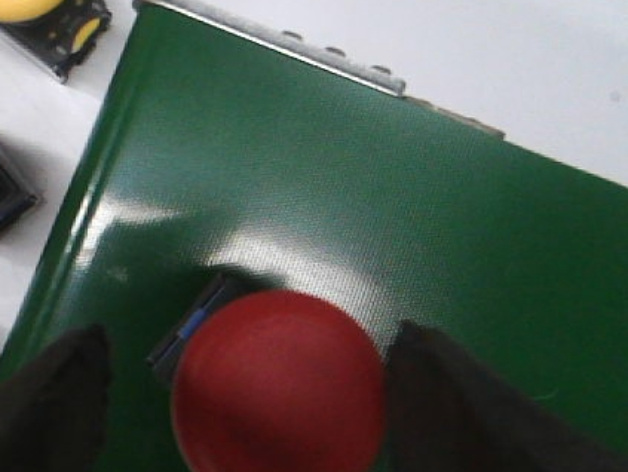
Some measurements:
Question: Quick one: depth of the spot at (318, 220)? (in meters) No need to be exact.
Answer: 0.20

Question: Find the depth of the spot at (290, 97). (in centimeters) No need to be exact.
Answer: 20

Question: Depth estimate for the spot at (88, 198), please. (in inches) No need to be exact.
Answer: 8

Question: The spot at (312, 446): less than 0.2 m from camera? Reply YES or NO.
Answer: YES

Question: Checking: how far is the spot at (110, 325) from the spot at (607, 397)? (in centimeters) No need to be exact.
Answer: 14

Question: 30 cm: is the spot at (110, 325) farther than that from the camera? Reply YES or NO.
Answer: NO

